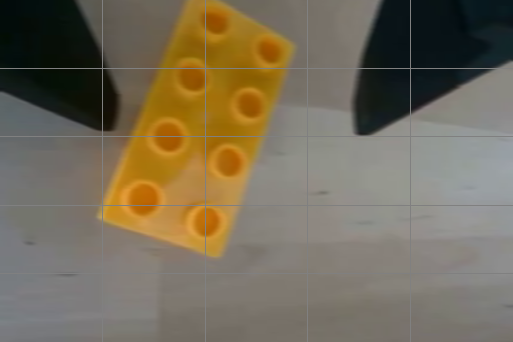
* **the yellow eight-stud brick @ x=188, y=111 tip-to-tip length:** 6.2cm
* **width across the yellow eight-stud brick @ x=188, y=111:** 3.1cm
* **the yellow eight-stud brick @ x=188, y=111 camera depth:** 9.7cm
